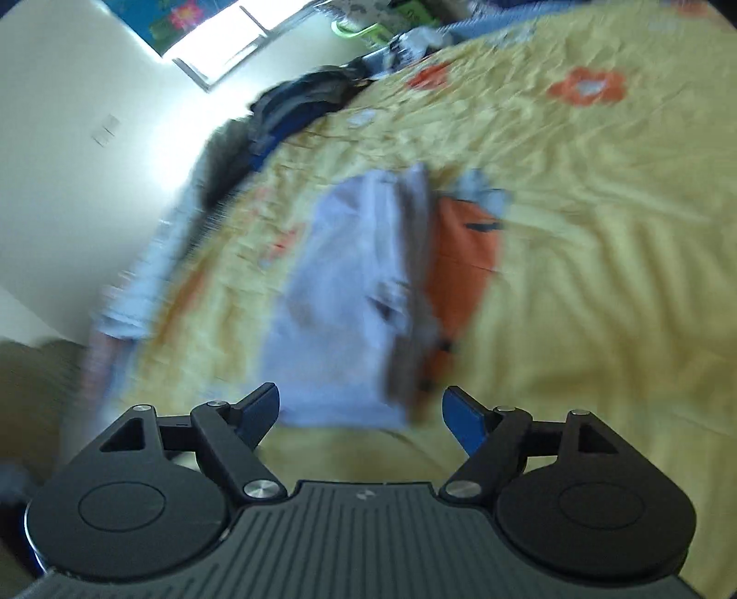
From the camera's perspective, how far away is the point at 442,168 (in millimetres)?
321

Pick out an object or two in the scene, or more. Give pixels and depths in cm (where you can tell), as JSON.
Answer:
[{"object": "bright window", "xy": [221, 41]}, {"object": "folded pale-blue garment", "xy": [341, 295], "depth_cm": 27.9}]

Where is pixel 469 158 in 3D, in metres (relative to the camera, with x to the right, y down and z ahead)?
(0.106, -0.146, 0.301)

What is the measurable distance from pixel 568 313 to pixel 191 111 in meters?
2.207

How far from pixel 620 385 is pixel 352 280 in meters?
0.209

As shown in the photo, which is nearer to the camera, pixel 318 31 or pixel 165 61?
pixel 165 61

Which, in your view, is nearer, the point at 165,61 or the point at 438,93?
the point at 438,93

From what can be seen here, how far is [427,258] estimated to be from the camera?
0.254 meters

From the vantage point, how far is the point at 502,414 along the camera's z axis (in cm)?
8.9

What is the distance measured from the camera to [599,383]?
140 millimetres

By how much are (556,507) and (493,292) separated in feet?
0.589

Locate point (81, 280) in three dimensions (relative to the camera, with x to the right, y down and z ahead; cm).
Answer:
(-172.5, -16.8, 159.7)

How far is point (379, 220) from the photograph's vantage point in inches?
11.59

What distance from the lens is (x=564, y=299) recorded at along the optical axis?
177 mm

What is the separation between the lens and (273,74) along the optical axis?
179.8cm

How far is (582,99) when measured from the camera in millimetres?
244

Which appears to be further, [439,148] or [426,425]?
[439,148]

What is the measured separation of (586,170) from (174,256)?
3.206 ft
